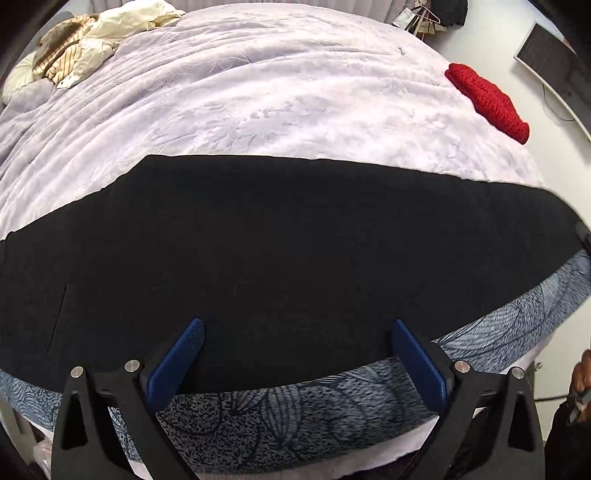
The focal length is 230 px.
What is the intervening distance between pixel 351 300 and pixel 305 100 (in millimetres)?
238

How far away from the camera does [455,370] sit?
0.059m

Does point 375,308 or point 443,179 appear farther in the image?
point 443,179

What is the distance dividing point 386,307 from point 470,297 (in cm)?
7.5

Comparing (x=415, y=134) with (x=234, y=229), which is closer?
(x=234, y=229)

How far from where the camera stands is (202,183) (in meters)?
0.154

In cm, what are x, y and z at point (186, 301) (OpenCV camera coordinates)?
(-6.4, 2.9, 11.9)

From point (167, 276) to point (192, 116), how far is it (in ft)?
0.633

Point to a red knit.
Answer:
[487, 98]

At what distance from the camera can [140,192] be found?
0.149 meters

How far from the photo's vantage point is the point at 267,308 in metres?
0.120

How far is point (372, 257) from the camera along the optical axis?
0.456 ft

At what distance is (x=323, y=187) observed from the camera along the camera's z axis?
0.528 feet

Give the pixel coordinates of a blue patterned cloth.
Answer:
(295,410)

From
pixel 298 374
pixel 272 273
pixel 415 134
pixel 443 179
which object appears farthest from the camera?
pixel 415 134

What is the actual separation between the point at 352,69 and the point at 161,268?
16.19 inches

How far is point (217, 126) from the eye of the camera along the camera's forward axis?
0.204 meters

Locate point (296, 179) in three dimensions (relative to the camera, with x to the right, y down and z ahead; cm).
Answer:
(-0.1, -5.3, 16.4)

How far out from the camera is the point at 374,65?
1.042 ft
